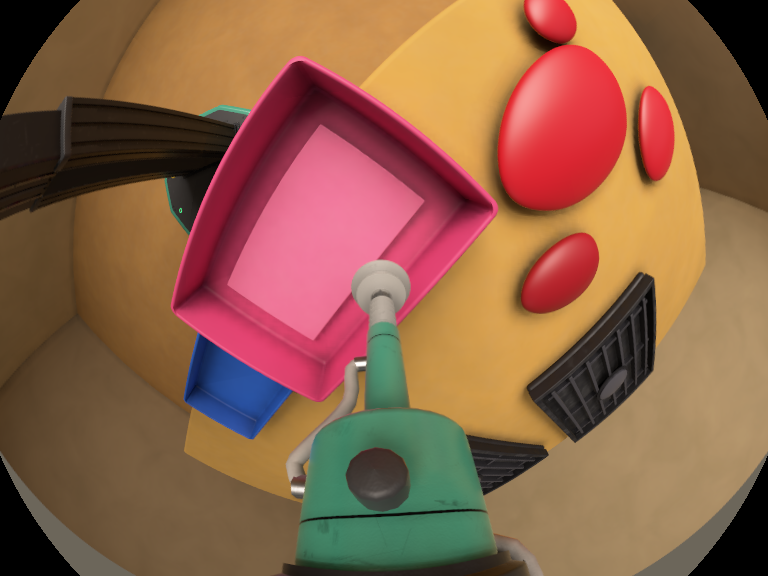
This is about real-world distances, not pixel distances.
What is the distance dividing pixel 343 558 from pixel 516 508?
6.838ft

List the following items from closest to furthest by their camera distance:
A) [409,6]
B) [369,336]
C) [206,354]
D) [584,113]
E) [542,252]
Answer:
[369,336] → [584,113] → [542,252] → [206,354] → [409,6]

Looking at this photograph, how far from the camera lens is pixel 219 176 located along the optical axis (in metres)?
0.201

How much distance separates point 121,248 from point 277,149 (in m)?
1.774

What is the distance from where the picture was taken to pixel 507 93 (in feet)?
0.802

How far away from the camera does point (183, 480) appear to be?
115.7cm

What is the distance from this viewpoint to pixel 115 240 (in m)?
0.978

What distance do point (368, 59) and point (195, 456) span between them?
1.764m

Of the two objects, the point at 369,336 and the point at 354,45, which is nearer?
the point at 369,336

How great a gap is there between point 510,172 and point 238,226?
0.363 m

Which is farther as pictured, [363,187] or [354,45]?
[354,45]

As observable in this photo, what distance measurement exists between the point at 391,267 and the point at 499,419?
570 millimetres

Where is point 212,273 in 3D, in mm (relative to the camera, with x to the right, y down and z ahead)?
(-265, -22, 328)

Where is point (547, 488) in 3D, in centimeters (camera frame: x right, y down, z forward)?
(110.0, 134.9, 105.8)

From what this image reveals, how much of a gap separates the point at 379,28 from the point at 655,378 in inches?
96.14

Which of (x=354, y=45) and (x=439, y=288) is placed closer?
(x=439, y=288)

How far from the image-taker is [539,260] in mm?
325

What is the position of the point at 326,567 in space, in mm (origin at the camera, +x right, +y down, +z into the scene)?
(-11, 54, 26)

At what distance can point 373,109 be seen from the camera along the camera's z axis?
19.9cm

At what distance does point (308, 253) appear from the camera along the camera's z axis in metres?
0.314

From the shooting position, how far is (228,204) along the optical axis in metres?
0.266

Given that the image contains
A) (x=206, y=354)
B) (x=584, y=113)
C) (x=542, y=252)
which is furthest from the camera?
(x=206, y=354)

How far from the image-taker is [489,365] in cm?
44.1
